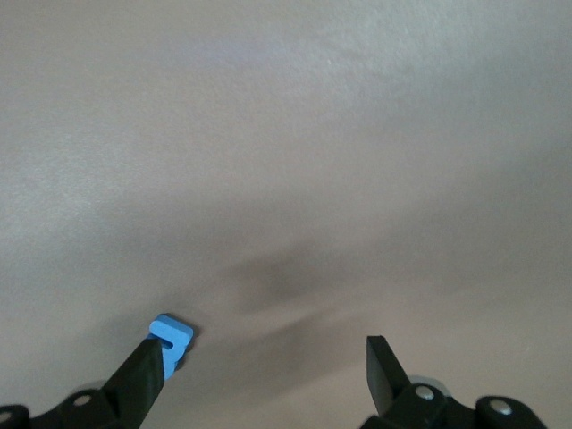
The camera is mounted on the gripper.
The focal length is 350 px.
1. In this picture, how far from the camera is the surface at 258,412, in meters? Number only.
0.215
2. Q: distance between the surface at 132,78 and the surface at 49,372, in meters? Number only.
0.178
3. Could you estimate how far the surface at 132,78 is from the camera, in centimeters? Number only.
17.4
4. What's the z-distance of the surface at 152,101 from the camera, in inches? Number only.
6.9
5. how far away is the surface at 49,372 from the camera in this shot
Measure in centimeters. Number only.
20.5
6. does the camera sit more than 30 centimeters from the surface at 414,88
No
